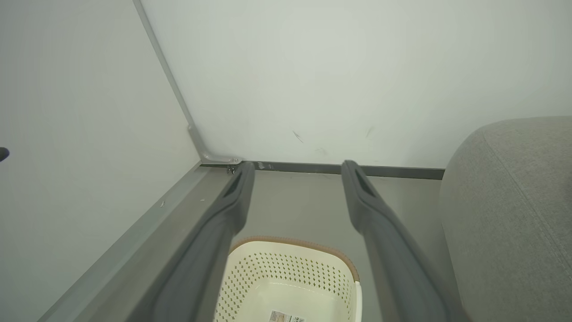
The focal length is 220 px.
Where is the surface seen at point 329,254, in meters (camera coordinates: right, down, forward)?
(0.097, 0.204, 0.477)

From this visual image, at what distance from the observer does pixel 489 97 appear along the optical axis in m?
0.59

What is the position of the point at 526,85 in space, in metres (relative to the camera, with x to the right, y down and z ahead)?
(0.631, -0.196, 0.545)

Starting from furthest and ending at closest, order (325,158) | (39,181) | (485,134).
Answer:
(325,158), (39,181), (485,134)

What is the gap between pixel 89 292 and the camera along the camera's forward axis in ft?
2.13

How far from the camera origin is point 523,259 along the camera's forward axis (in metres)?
0.24

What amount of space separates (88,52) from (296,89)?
2.113ft

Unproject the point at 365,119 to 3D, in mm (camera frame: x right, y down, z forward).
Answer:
(275, -139, 750)

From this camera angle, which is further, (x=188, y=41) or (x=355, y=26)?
(x=188, y=41)

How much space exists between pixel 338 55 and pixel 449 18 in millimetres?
282

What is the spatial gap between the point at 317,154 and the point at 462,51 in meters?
0.55

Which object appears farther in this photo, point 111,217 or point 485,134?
point 111,217

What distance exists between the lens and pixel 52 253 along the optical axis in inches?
22.30

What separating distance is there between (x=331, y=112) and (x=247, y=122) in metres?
0.35

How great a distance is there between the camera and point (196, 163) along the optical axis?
3.464 feet

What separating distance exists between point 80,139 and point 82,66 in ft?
0.70

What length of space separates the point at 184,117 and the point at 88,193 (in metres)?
0.47

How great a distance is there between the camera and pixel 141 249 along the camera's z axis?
78.9 centimetres

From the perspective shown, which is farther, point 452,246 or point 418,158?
point 418,158

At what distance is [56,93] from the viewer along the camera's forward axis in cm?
57.2

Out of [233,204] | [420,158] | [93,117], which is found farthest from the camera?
[420,158]

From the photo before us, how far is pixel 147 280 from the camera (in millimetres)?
657

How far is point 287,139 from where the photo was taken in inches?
35.82
